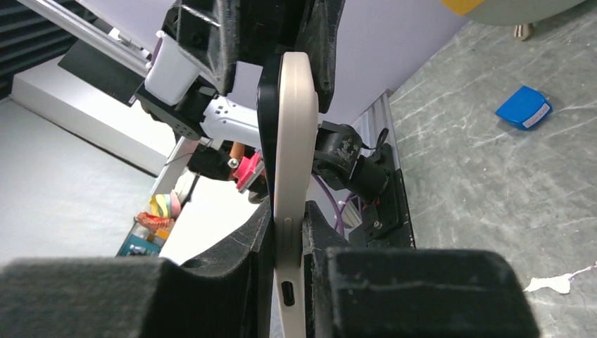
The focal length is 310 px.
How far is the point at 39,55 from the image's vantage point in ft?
10.186

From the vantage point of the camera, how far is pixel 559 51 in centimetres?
36.7

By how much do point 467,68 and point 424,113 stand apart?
96mm

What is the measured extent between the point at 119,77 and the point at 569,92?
101.5cm

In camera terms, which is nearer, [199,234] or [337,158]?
[337,158]

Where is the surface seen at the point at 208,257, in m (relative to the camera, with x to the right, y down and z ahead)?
(-0.024, 0.023, 0.078)

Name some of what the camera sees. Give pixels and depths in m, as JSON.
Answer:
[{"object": "phone case", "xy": [296, 141], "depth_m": 0.101}]

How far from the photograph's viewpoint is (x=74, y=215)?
285.7 centimetres

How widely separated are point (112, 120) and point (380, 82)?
335.9 cm

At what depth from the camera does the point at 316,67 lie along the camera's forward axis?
153 millimetres

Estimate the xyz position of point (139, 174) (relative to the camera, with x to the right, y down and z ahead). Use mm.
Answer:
(-1830, 81, 3371)

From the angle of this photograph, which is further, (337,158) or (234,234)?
(337,158)

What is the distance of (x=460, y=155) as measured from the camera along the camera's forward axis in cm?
41.7

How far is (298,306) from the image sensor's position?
0.139 m

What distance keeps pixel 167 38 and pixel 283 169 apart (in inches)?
12.23

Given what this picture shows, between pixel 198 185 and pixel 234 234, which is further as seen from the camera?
pixel 198 185

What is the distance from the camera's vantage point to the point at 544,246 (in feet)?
0.888

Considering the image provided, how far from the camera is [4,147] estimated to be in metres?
2.844
